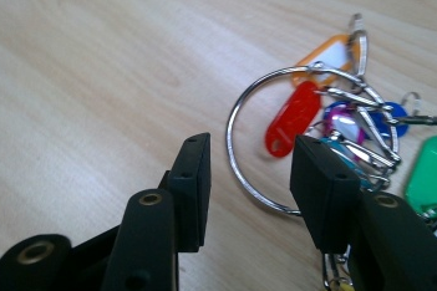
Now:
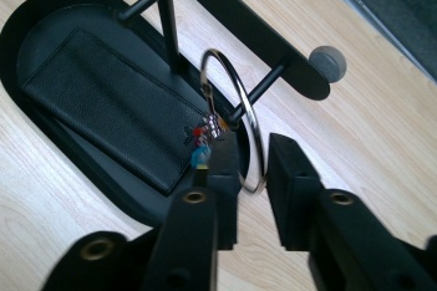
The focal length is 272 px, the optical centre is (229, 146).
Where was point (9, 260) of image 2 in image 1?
[70, 52]
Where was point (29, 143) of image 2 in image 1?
out of view
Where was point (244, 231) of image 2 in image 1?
out of view
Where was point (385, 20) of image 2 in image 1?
out of view
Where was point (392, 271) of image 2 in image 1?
on the gripper
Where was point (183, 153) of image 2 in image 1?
out of view
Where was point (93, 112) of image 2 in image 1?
out of view
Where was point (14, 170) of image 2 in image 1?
out of view
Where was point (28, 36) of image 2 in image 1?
out of view
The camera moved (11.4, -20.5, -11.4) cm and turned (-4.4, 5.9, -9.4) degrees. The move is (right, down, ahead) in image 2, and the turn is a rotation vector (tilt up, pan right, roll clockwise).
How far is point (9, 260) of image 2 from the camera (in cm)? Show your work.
In image 1: (70, 52)
Lens distortion: small
With the camera's turn undone = (70, 52) rotated by (4.4, -5.9, 9.4) degrees = (45, -10)
Disparity in y = -10 - 260 = -270 px
Pixels from centre = -10 - 146 = -156 px
Depth = (focal length · move down - pixels from centre · move ahead) / disparity = (272 · (-20.5) - (-156) · (-11.4)) / (-270) = (-5576 - 1778.4) / (-270) = -7354.4 / (-270) = 27.2 cm
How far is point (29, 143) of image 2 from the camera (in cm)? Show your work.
In image 1: out of view, so can't triangulate
Depth by eye ≈ 28.7 cm
